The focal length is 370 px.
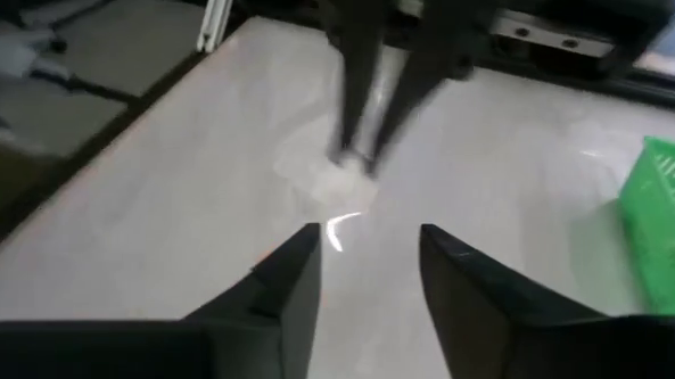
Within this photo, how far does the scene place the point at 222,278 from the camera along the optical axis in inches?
9.37

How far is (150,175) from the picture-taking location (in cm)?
29.0

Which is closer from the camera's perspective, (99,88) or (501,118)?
(501,118)

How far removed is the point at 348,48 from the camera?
0.485 feet

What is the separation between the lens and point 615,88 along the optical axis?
45.5 centimetres

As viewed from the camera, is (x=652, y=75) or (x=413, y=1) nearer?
(x=413, y=1)

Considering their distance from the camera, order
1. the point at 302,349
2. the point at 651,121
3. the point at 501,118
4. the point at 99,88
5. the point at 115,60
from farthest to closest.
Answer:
the point at 115,60, the point at 99,88, the point at 651,121, the point at 501,118, the point at 302,349

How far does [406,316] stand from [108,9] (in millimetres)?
2682

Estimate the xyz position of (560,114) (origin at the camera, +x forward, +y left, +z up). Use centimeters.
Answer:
(42.0, -25.7, 8.7)

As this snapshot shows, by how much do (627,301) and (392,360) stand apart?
181 mm

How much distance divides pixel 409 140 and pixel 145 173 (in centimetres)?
23.1

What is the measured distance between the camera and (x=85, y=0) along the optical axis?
2.247m

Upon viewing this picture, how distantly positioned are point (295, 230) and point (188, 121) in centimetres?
15.7

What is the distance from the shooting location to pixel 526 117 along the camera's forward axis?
40.8 centimetres

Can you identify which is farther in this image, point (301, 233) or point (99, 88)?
point (99, 88)

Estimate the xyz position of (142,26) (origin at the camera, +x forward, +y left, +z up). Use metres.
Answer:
(2.092, 1.103, 0.923)

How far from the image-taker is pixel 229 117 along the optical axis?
1.146 ft

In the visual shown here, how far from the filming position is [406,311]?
23.6 centimetres

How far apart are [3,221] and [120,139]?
0.101 meters

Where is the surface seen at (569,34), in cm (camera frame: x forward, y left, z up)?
(14.3, -9.2, 6.1)

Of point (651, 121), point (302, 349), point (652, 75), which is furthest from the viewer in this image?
point (652, 75)

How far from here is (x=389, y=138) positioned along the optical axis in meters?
0.150

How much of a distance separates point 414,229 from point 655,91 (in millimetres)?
411
